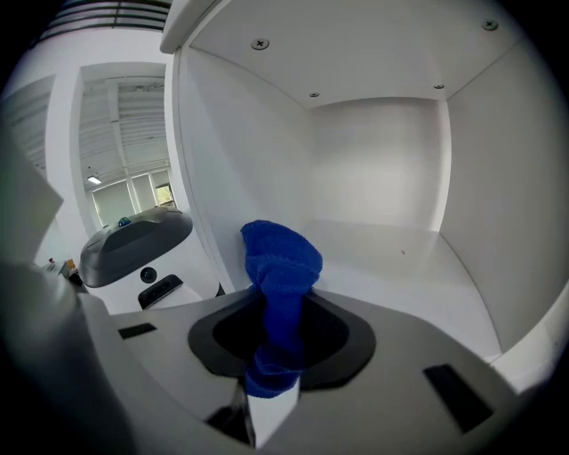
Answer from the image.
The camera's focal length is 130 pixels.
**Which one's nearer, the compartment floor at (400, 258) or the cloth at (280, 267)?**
The cloth

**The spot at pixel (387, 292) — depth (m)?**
Approximately 0.102m

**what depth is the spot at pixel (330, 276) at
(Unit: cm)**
Approximately 13.8cm

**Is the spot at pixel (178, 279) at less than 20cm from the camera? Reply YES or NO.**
NO

